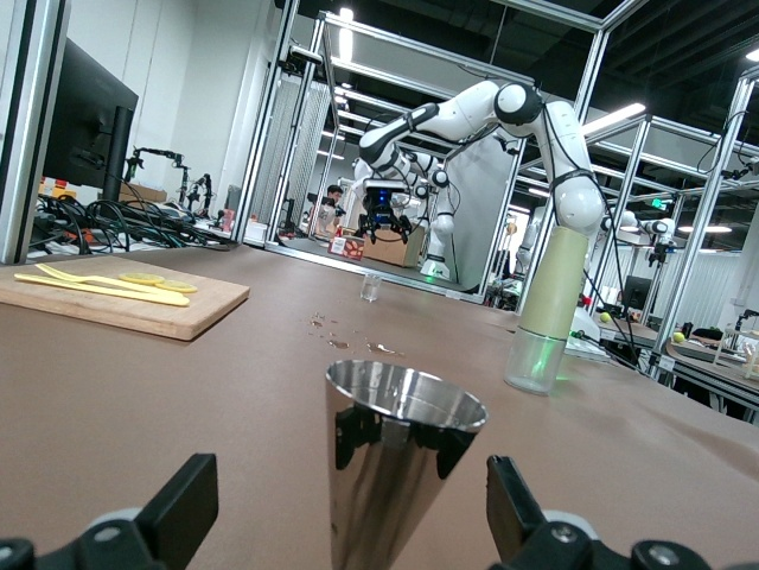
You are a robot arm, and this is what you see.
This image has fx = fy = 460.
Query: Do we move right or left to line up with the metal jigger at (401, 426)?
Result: To bring the tool in line with the metal jigger at (401, 426), nudge it right.
